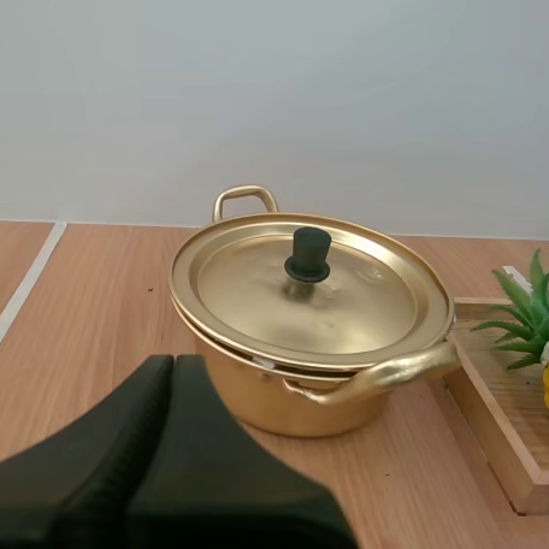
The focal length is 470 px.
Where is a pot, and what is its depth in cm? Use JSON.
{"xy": [312, 314], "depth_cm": 25.5}
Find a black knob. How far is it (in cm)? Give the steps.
Pixel: (307, 266)
Opposite edges: (306, 282), (308, 228)
Span in the image = sqrt((308 - 306)^2 + (282 - 228)^2) = 54 px
True span ≈ 3.2 cm
Distance = focal length * true span / span in the image = 470 * 3.2 / 54 = 27.9 cm
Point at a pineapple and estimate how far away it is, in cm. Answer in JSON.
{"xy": [543, 331], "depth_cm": 28.5}
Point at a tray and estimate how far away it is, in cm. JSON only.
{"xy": [545, 477], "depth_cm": 23.0}
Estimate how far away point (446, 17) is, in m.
0.393
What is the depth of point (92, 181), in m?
0.465
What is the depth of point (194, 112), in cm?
43.2
